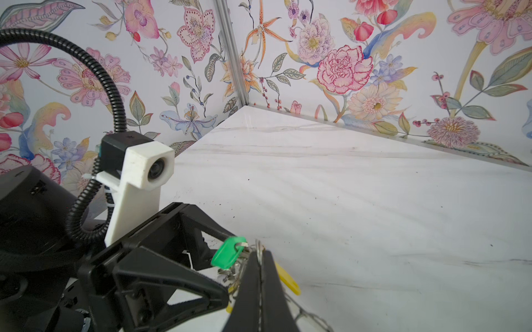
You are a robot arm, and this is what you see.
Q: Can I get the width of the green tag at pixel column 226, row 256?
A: Approx. 1.8 centimetres
